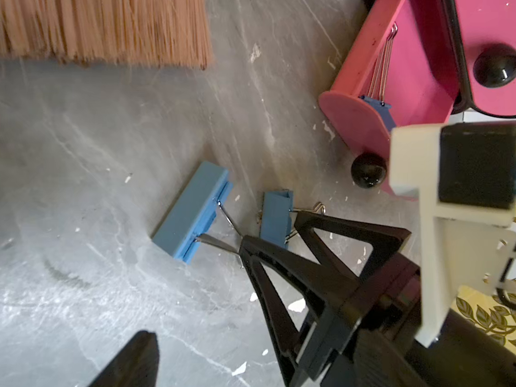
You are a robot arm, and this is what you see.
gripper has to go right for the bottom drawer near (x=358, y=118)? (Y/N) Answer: Y.
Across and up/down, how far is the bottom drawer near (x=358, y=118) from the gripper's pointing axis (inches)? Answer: It's 3.1 inches to the right and 0.8 inches up.
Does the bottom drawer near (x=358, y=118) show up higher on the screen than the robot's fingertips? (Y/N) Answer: Y.
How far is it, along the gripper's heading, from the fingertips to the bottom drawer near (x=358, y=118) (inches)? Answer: That'd be 6.2 inches.
